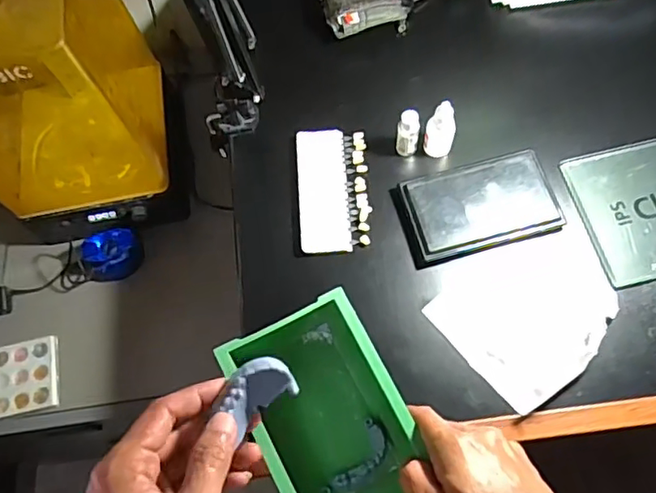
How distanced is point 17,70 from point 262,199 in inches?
10.57

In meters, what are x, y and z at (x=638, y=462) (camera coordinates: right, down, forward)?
(0.500, 0.348, 0.915)

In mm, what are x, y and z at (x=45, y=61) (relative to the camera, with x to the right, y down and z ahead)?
(-266, -174, 538)

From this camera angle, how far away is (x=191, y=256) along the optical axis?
85.8cm

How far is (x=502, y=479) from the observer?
0.339m

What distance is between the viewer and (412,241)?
0.601m

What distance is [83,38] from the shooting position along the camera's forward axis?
57.9 cm

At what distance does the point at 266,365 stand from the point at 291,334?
13.0cm

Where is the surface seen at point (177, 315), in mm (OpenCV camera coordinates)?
(-221, 100, 837)

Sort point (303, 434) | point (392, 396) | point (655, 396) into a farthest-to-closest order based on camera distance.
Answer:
point (655, 396), point (303, 434), point (392, 396)

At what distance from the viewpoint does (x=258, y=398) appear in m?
0.343

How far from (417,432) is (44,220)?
2.056 feet

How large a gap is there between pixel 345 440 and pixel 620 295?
0.328 m

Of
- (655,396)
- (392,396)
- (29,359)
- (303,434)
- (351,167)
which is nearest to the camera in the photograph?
(392,396)

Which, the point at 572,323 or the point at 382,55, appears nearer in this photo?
the point at 572,323

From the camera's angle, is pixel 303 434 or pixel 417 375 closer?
pixel 303 434

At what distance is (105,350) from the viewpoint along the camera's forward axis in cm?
79.6

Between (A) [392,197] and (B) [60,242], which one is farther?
(B) [60,242]

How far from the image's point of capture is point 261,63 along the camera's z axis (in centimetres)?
65.3

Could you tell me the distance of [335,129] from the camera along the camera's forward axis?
2.178 feet

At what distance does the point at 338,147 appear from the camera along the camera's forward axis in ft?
2.156

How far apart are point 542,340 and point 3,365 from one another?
0.694 m

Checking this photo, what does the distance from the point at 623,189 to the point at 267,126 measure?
0.400 meters
